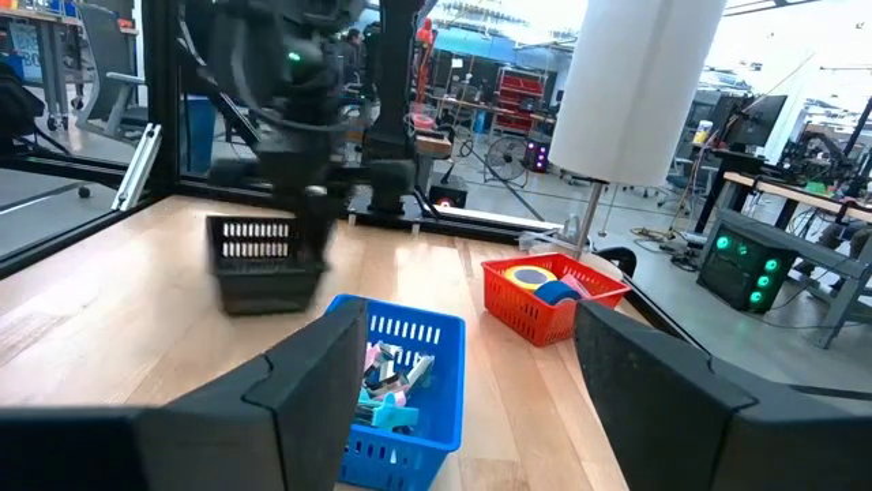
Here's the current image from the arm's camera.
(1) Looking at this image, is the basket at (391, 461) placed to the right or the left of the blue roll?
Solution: left
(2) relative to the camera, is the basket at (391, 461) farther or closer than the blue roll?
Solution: closer
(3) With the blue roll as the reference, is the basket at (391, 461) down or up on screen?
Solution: down
